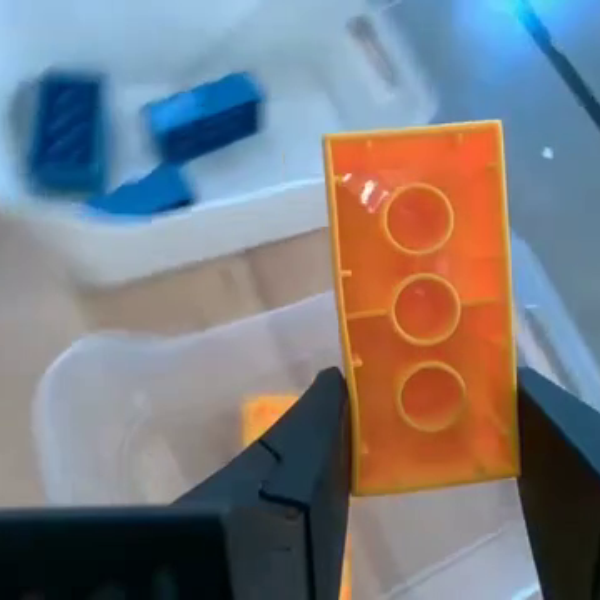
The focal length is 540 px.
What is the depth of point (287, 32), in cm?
34.2
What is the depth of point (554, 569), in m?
0.08
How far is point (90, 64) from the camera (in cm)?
29.7
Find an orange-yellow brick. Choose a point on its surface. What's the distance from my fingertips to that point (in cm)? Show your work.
Where the fingertips would meet: pixel (425, 393), depth: about 10.9 cm
Orange-yellow brick: pixel (424, 375), depth: about 9.2 cm
Ahead = object depth - fingertip depth = 9.2 - 10.9 = -1.7 cm
Right of the fingertips: about -0.2 cm
Down from the fingertips: about -0.6 cm
Straight-line distance = sqrt(ahead^2 + right^2 + down^2) = sqrt((-1.7)^2 + (-0.2)^2 + (-0.6)^2) = 1.8 cm
